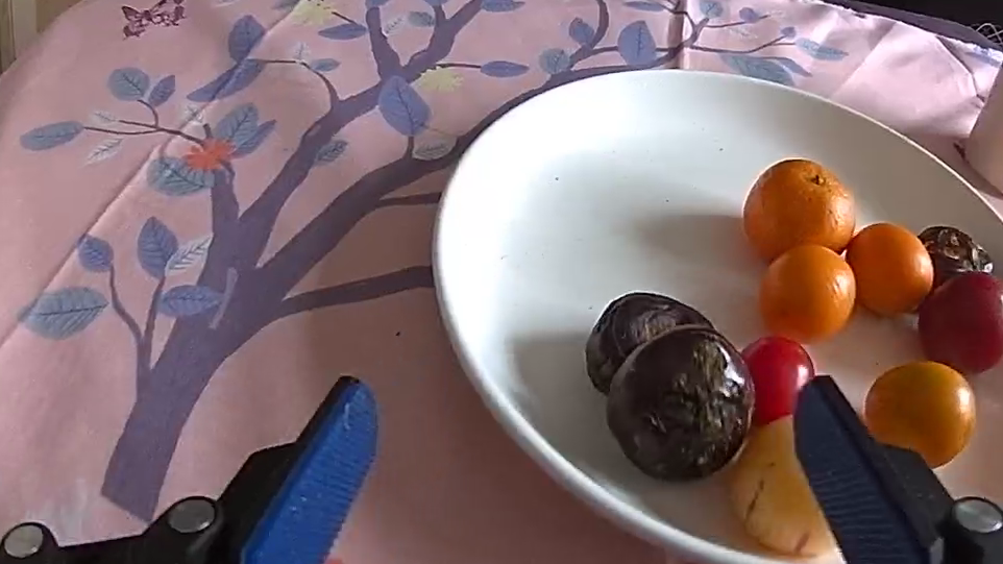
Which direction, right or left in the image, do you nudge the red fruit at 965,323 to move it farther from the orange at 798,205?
right
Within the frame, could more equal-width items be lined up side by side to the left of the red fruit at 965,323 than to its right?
yes
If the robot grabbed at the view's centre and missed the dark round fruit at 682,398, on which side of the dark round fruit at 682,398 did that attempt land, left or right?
left
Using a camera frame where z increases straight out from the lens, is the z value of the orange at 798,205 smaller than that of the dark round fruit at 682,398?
no
